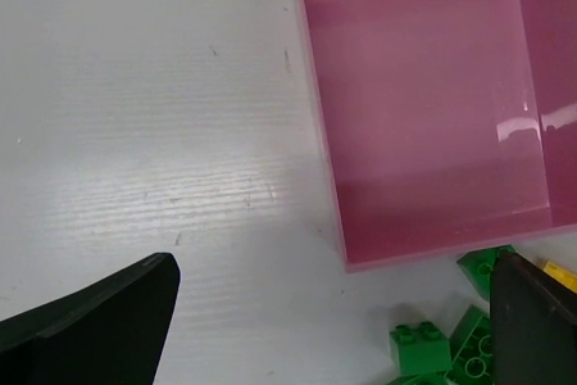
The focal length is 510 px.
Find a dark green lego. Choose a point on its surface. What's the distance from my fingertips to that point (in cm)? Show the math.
Where the fingertips would meet: pixel (310, 267), depth ≈ 14.9 cm
Dark green lego: pixel (421, 350), depth ≈ 29.9 cm
Forward = object depth - fingertip depth = 29.9 - 14.9 = 15.0 cm
Right of the fingertips ≈ 6.0 cm
Down from the fingertips ≈ 6.6 cm
Distance = √(forward² + right² + down²) = √(15.0² + 6.0² + 6.6²) = 17.5 cm
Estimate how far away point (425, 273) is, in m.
0.33
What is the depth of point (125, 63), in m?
0.31
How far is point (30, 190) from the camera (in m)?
0.31
